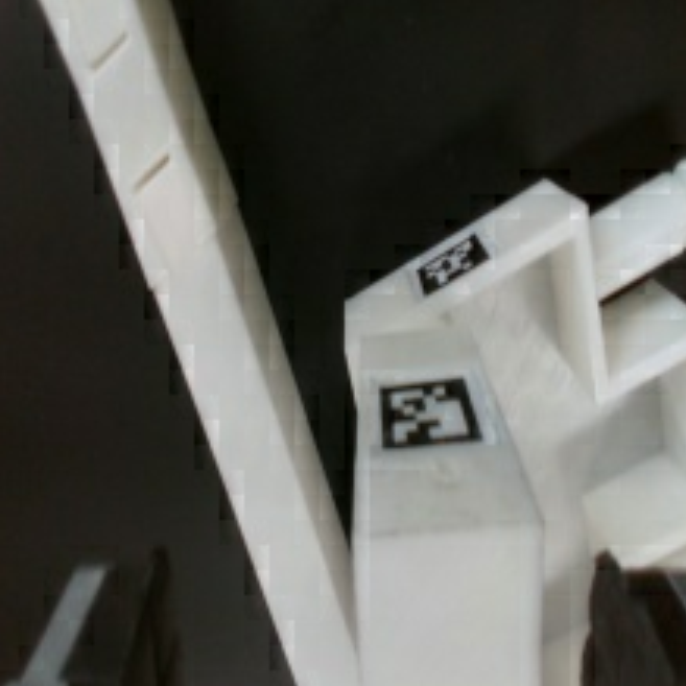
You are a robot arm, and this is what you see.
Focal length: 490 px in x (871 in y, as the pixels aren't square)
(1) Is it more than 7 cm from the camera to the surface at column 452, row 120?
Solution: Yes.
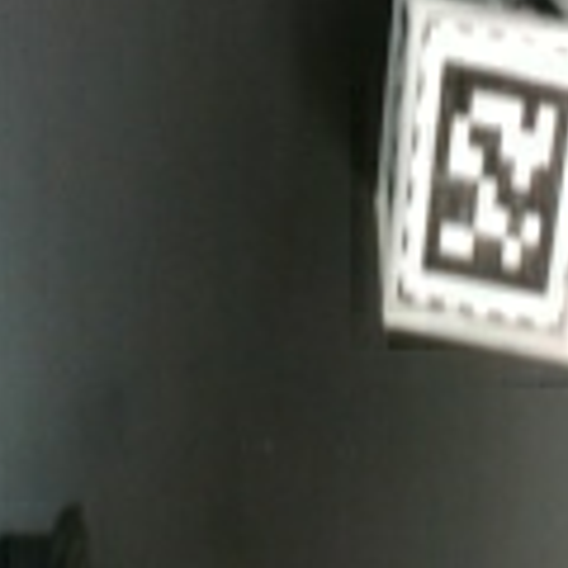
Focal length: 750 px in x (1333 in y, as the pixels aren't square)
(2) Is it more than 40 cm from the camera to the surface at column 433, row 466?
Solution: No.
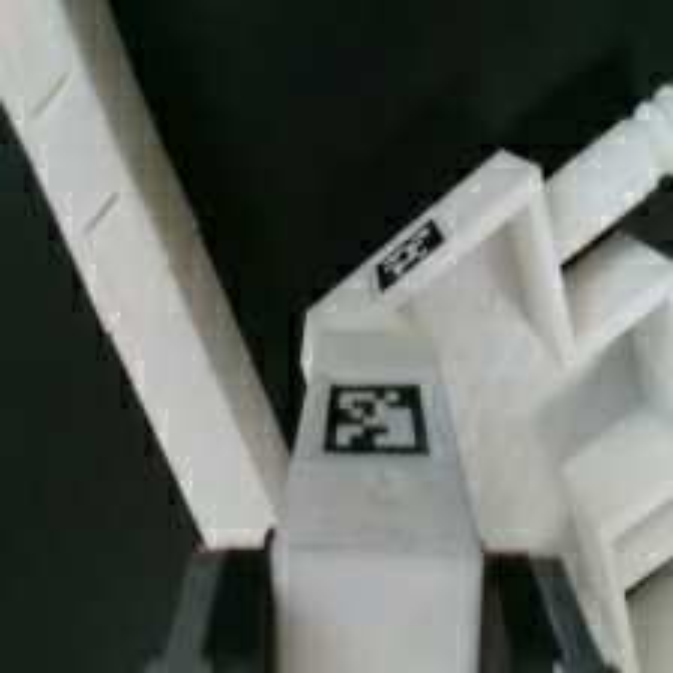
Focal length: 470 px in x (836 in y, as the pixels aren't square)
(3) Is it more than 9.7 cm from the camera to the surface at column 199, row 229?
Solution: Yes.
